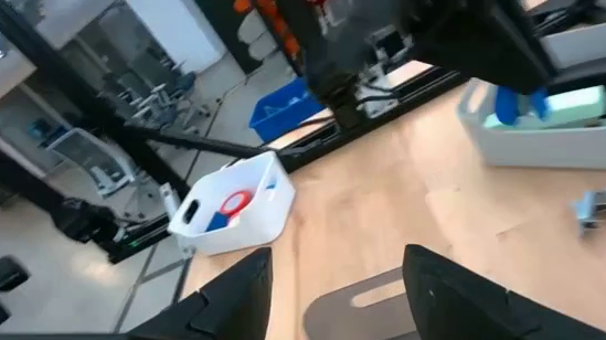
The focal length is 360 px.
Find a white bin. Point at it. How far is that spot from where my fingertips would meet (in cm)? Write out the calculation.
Where the fingertips would meet: pixel (337, 260), depth ~ 10.9 cm
White bin: pixel (221, 241), depth ~ 58.7 cm
Forward = object depth - fingertip depth = 58.7 - 10.9 = 47.8 cm
Right of the fingertips ~ -14.4 cm
Down from the fingertips ~ 5.1 cm
Straight-line distance = sqrt(forward**2 + right**2 + down**2) = sqrt(47.8**2 + (-14.4)**2 + 5.1**2) = 50.2 cm
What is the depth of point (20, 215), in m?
4.535
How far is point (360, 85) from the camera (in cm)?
63.4
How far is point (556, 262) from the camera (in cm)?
31.0
